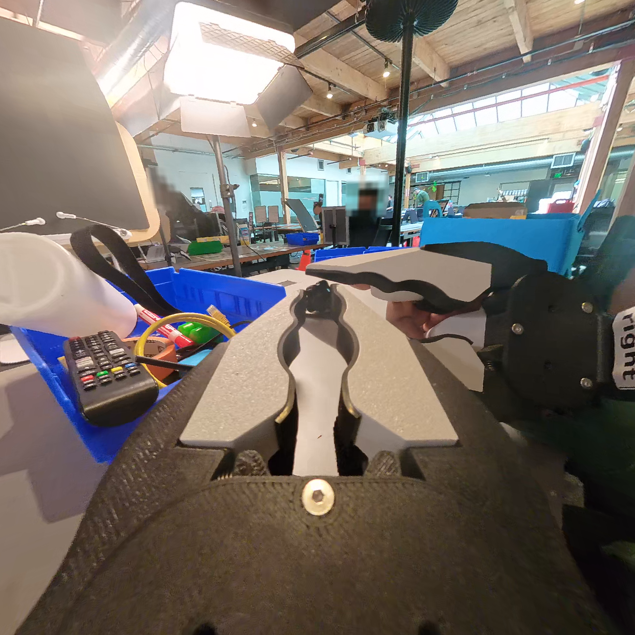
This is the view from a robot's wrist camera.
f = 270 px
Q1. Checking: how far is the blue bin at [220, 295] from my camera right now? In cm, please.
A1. 39.1 centimeters

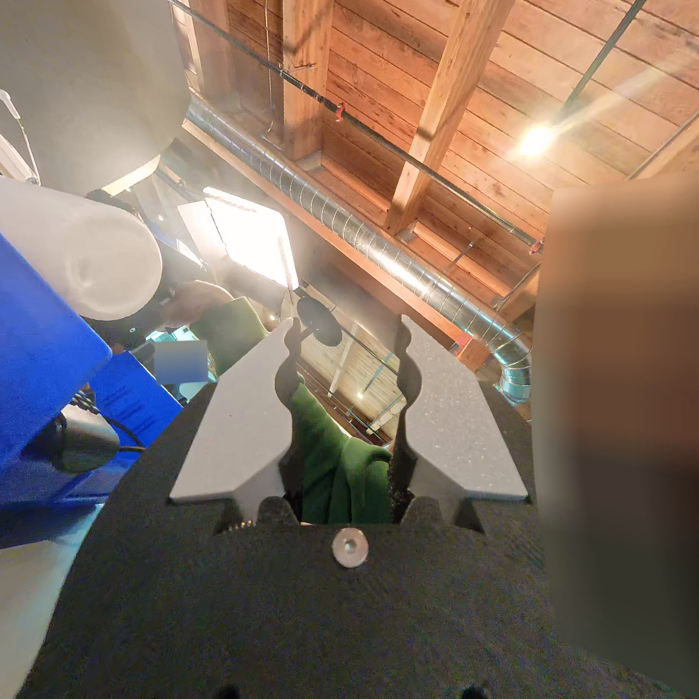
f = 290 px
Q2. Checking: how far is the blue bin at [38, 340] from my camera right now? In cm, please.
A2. 13.9 centimeters

